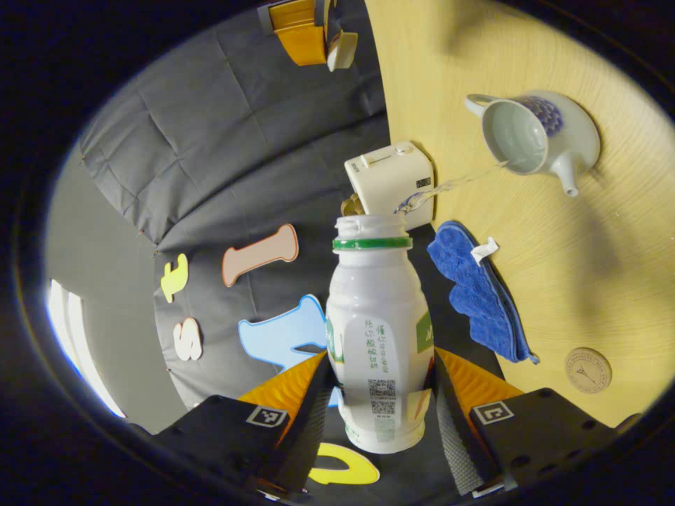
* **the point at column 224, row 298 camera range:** 0.66 m
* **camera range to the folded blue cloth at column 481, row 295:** 0.30 m
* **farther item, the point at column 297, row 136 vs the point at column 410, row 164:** the point at column 297, row 136
